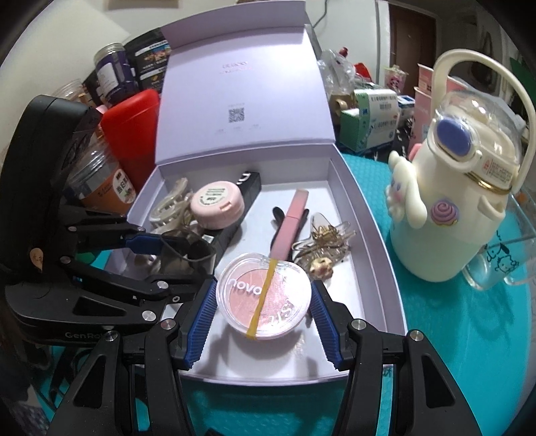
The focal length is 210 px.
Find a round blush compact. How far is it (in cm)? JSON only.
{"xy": [241, 283], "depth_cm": 11.7}
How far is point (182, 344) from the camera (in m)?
0.068
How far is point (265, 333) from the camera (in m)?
0.097
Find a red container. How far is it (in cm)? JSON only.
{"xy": [129, 124], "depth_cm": 20.3}
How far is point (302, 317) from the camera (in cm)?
10.1
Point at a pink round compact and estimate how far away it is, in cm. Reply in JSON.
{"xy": [216, 206], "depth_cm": 17.4}
